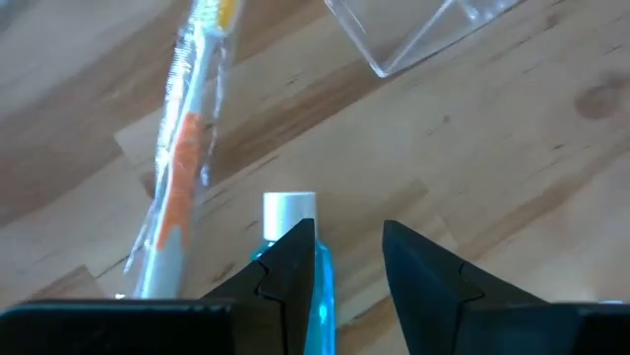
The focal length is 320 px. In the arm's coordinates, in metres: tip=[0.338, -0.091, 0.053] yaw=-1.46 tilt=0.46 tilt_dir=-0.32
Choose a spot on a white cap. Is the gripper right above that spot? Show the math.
White cap: at (288, 213)
Where the gripper would land: (322, 227)
Offset right in the picture: about -0.016 m
Offset up in the picture: about 0.006 m
Picture right, in the arm's axes = (cos(yaw), sin(yaw)) = (cos(-1.46), sin(-1.46)) = (0.111, -0.994)
Picture up, in the arm's axes = (-sin(yaw), cos(yaw)) = (0.994, 0.111)
Move = offset right * picture right + offset up * picture up = -0.016 * (0.111, -0.994) + 0.006 * (0.994, 0.111) = (0.004, 0.017) m
Goal = tip + move = (0.338, -0.091) + (0.004, 0.017) = (0.342, -0.074) m
Length of the move = sqrt(0.004^2 + 0.017^2) = 0.017 m
Lined up (within 0.02 m)? 0.017 < 0.02, so yes
